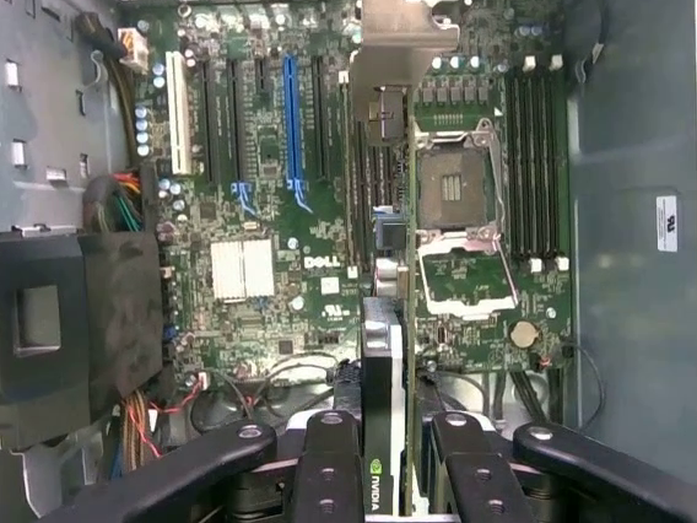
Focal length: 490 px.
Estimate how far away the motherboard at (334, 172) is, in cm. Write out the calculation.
Actual size ≈ 30.6 cm
Endpoints: (157, 182), (566, 160)
Size in the image = √((566 - 157)² + (182 - 160)²) = 410 px
Depth = focal length · actual size / size in the image = 490 · 30.6 / 410 = 36.6 cm
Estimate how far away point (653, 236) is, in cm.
27.1
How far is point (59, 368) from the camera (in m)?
0.23
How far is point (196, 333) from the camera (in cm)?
36.3
